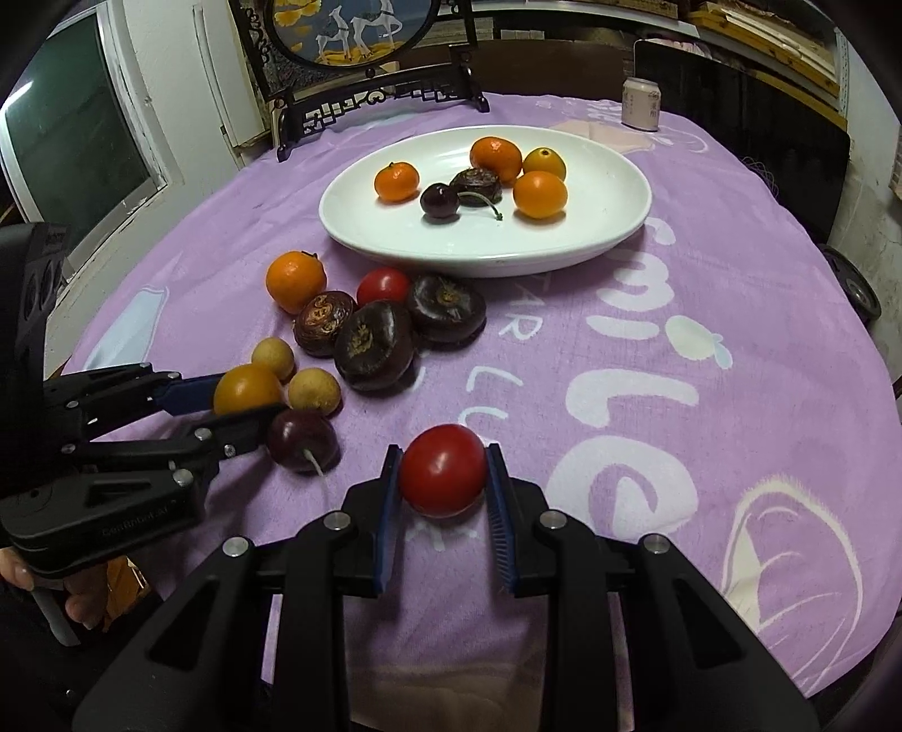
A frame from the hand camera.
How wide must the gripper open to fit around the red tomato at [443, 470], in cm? About 2.7 centimetres across.
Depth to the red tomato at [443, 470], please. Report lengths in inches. Approximately 3.9 inches.
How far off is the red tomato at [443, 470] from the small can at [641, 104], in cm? approx 59.0 centimetres
